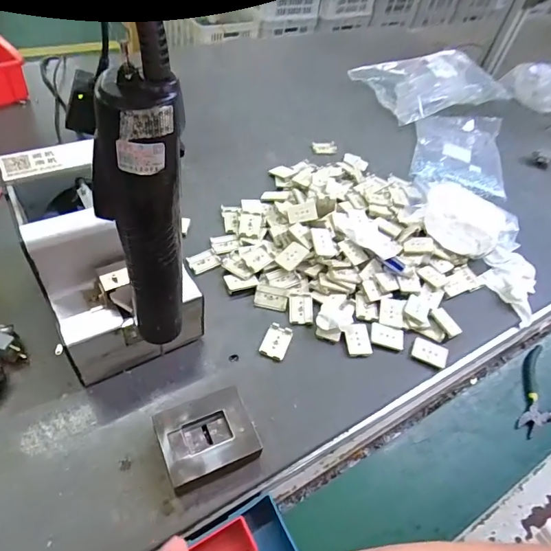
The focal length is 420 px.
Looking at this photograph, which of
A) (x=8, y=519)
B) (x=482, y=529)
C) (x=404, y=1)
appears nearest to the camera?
(x=8, y=519)

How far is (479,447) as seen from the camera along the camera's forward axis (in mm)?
461

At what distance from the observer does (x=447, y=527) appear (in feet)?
1.34

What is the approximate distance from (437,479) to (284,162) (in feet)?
1.57

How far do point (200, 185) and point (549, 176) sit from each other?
0.62 meters

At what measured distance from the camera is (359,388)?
1.479 feet

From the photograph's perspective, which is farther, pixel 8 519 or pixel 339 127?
pixel 339 127

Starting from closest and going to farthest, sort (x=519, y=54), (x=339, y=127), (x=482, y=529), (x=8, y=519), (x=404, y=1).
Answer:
(x=8, y=519) < (x=482, y=529) < (x=339, y=127) < (x=519, y=54) < (x=404, y=1)

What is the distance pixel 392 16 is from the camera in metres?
2.13

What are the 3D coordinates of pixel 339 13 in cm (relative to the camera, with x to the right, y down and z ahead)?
(31.1, -126.8, 205.1)

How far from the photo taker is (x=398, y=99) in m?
0.78

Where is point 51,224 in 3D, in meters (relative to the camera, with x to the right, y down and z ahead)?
(-0.182, -0.042, 0.345)

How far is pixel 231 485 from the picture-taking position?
37.4 cm

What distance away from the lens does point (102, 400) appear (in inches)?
15.88

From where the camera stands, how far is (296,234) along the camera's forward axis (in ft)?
1.74

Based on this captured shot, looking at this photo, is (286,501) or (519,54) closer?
(286,501)

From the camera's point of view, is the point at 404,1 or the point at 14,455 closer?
the point at 14,455

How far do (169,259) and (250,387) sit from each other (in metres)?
0.22

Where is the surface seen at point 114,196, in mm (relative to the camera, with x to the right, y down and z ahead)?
(-83, -41, 219)

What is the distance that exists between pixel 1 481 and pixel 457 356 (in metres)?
0.46

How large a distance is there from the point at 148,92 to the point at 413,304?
15.88 inches

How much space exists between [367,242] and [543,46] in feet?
2.10

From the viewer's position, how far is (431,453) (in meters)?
0.45
